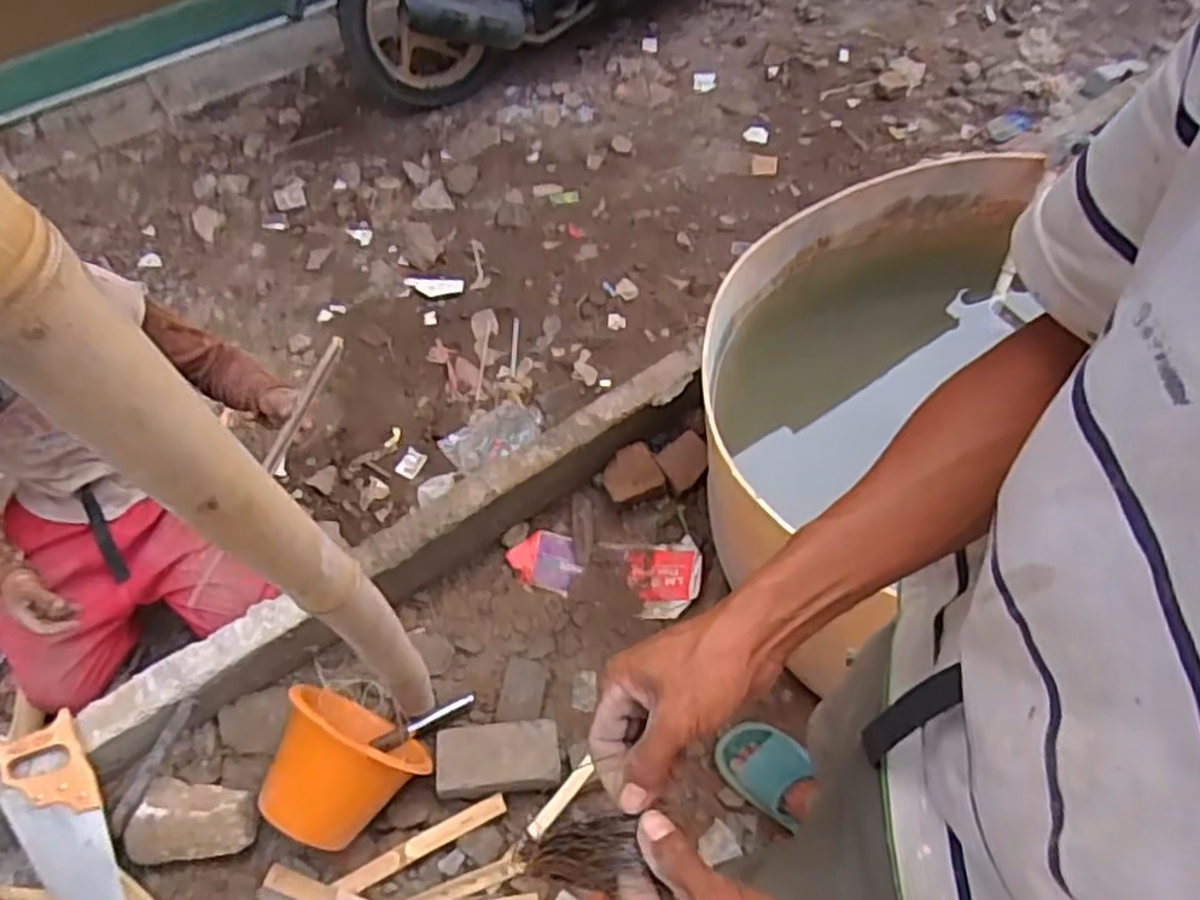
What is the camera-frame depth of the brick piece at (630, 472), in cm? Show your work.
Edges: (604, 489), (657, 461)
Actual size across the view ≈ 12.0 cm
Size in the image = √((657 - 604)² + (489 - 461)²) = 60 px
Focal length ≈ 780 px
Depth = focal length × actual size / size in the image = 780 × 12.0 / 60 = 156.0 cm
